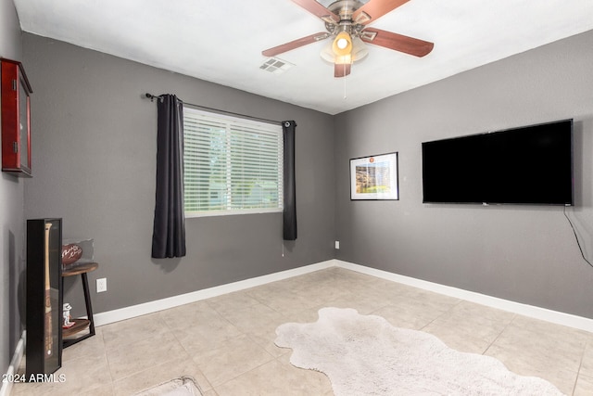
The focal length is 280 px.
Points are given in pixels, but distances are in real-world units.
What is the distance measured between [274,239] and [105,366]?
2364mm

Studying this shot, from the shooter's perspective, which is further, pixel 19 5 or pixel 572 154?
pixel 572 154

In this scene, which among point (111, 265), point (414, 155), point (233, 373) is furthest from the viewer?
point (414, 155)

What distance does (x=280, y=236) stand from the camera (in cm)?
408

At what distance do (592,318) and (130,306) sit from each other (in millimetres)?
4303

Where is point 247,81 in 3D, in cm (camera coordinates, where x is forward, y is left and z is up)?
(343, 60, 145)

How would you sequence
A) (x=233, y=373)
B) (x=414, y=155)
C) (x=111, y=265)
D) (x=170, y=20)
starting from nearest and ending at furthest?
(x=233, y=373) < (x=170, y=20) < (x=111, y=265) < (x=414, y=155)

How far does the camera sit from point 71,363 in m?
2.04

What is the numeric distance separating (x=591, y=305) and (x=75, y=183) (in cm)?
477

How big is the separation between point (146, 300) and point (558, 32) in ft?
15.4

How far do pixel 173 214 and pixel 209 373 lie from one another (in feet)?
5.45

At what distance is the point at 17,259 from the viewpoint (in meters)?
2.05

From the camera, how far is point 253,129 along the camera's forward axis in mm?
3832

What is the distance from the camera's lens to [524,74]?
2.76 metres

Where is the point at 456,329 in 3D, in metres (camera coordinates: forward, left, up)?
(2.49, -1.44, -1.18)

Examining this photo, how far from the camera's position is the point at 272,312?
9.56 feet

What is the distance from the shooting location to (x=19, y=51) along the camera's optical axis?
2.26 m

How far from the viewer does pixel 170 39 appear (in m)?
2.52

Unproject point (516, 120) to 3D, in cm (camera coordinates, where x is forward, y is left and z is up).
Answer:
(281, -224, 79)

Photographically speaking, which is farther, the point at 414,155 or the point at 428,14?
the point at 414,155

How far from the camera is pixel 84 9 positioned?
2.13m

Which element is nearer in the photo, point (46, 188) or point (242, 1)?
point (242, 1)

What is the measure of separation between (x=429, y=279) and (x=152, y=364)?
3153mm
